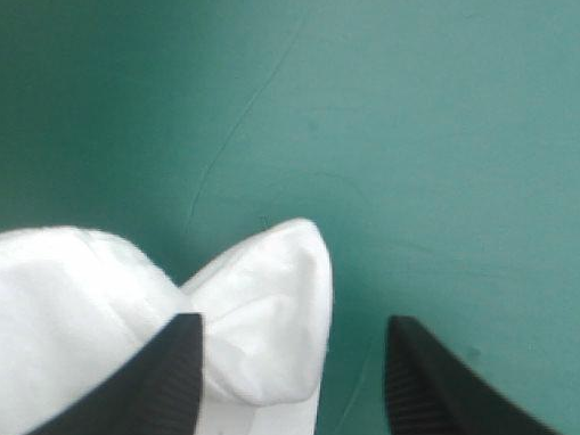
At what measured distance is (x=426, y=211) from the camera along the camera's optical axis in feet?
0.58

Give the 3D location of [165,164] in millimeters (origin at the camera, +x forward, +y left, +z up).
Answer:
(180, 40, 17)

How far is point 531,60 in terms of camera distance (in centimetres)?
17.6

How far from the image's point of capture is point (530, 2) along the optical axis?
17.6 centimetres

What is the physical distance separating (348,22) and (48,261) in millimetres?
114

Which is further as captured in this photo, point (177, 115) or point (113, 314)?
point (177, 115)

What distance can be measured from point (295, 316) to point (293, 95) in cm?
7.3

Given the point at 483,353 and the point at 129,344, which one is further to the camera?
the point at 483,353

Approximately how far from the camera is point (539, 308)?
17.6 cm

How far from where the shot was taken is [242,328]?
14.0cm

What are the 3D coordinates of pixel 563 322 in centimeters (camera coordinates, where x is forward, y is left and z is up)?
(17.5, -8.4, -3.2)

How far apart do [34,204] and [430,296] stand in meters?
0.13

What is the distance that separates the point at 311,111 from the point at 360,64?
0.02 meters

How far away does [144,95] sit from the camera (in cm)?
18.1

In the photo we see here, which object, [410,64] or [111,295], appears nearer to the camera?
[111,295]

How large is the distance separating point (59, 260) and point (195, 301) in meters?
0.03

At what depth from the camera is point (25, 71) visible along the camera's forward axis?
182mm

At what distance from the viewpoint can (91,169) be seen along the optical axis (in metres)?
0.18

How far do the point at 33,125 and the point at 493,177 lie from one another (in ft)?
0.48

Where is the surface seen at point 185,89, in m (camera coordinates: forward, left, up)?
(0.180, 0.034, 0.041)

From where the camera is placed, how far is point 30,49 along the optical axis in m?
0.18
